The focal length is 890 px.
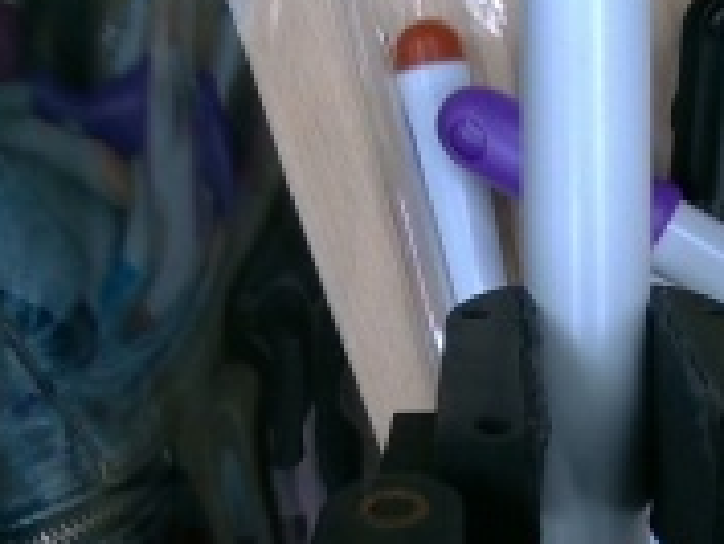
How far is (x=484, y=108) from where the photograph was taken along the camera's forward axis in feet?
0.544

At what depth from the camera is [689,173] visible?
16.9 cm

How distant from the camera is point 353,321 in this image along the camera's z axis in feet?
0.674

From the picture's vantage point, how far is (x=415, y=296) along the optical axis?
201mm

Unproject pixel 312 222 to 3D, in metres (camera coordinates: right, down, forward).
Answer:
(-0.010, -0.011, 0.206)

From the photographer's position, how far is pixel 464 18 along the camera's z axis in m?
0.190

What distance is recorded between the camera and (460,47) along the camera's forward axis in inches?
7.34

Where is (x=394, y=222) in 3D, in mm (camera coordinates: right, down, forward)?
(8, -11, 200)

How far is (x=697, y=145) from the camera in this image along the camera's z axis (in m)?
0.167

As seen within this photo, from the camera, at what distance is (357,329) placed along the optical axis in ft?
0.674

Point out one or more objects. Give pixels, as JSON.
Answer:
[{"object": "red-capped white marker", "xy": [586, 112]}]
